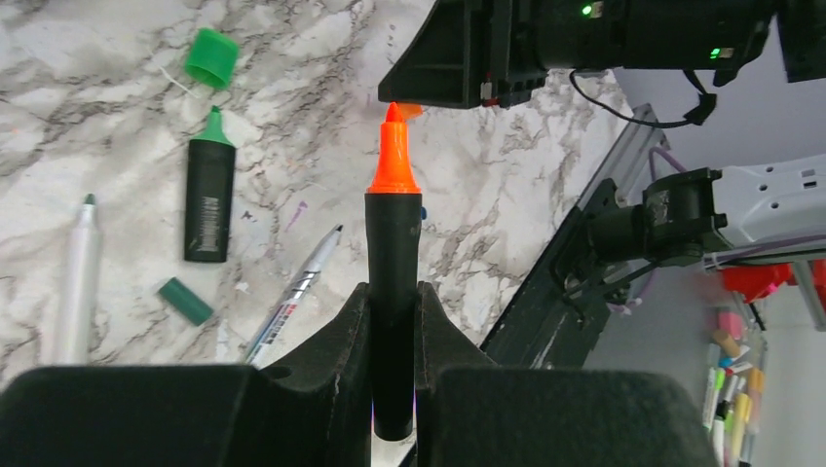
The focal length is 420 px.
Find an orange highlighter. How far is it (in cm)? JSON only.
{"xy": [394, 194], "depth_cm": 11.6}
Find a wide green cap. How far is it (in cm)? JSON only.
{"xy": [213, 53], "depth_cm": 26.6}
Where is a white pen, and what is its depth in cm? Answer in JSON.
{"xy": [70, 352], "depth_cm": 20.6}
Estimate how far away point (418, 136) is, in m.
0.38
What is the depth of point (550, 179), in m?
0.49
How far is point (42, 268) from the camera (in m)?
0.21
